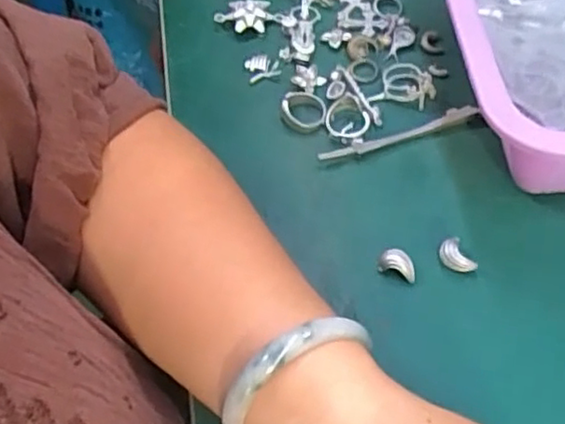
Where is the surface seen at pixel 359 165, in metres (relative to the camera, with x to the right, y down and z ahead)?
(0.043, -0.026, 0.376)

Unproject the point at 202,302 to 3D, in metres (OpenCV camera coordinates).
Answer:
(-0.033, 0.037, 0.274)

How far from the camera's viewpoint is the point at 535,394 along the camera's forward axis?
307 mm

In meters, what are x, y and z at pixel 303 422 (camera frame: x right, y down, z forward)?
(0.007, 0.076, 0.242)

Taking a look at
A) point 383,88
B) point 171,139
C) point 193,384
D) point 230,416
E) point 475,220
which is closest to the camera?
point 230,416

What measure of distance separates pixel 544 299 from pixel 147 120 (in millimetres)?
215

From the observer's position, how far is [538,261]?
0.339 m

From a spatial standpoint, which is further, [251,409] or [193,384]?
[193,384]

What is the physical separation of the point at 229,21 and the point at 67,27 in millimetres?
160

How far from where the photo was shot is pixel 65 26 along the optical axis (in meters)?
0.296

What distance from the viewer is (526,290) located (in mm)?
333

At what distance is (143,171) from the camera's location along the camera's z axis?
301 millimetres

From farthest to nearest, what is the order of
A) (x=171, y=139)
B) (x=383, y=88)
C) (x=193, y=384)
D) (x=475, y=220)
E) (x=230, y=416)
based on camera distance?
(x=383, y=88) → (x=475, y=220) → (x=171, y=139) → (x=193, y=384) → (x=230, y=416)

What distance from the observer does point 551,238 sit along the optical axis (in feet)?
1.132

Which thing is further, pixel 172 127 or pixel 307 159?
pixel 307 159

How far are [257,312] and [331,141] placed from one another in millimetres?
150

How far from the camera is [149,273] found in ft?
0.931

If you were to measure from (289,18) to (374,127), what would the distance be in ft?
0.346

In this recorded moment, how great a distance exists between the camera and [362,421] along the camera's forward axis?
0.230m

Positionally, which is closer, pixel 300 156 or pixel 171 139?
pixel 171 139

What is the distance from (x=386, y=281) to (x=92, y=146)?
0.519 feet

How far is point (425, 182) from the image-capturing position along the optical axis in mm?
367

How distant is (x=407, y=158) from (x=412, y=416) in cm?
18.0
